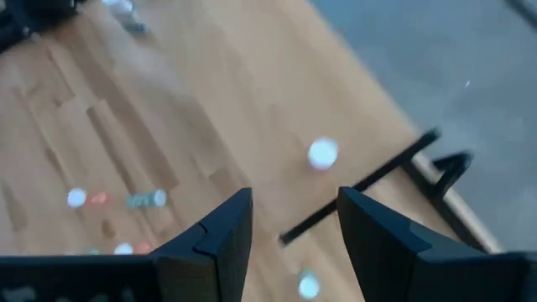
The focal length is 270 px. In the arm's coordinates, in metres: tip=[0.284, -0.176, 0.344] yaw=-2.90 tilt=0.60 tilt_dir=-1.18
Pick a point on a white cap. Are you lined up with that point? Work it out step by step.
White cap: pixel (323, 149)
Going straight down, the gripper lands at: (303, 210)
Error right in the picture: about 0.021 m
Error up in the picture: about 0.055 m
Picture right, in the arm's axes = (cos(yaw), sin(yaw)) = (cos(-2.90), sin(-2.90)) = (-0.971, -0.239)
Picture up, in the arm's axes = (-sin(yaw), cos(yaw)) = (0.239, -0.971)
Move = error right * picture right + error up * picture up = 0.021 * (-0.971, -0.239) + 0.055 * (0.239, -0.971) = (-0.007, -0.058) m
Goal = tip + move = (0.284, -0.176) + (-0.007, -0.058) = (0.277, -0.234) m
Distance to move = sqrt((-0.007)^2 + (-0.058)^2) = 0.058 m
Lined up (within 0.02 m)? 0.058 >= 0.02, so no
